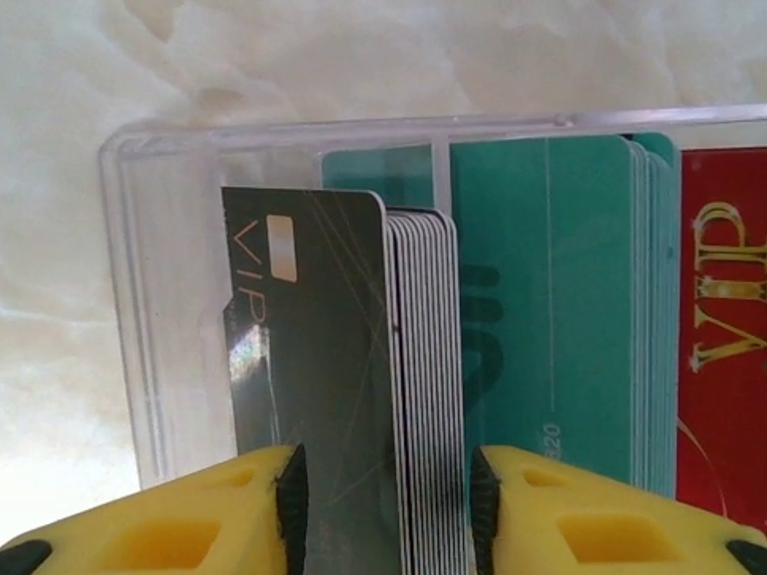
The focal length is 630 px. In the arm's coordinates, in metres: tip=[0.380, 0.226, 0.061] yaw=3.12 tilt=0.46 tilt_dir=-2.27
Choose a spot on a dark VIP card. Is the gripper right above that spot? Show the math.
Dark VIP card: at (308, 314)
Spot straight below the gripper: (391, 476)
Error right in the image ≈ -0.011 m
Error up in the image ≈ 0.024 m
Image right, in the arm's axes = (cos(yaw), sin(yaw)) = (cos(3.12), sin(3.12)) = (-1.000, 0.022)
Image up, in the arm's axes = (-sin(yaw), cos(yaw)) = (-0.022, -1.000)
Move = error right × image right + error up × image up = -0.011 × (-1.000, 0.022) + 0.024 × (-0.022, -1.000) = (0.010, -0.024) m
Target = tip + move = (0.380, 0.226) + (0.010, -0.024) = (0.390, 0.202) m
Distance to move = √(0.010² + (-0.024)²) = 0.026 m
Lined up (within 0.02 m)? 0.026 ≥ 0.02, so no
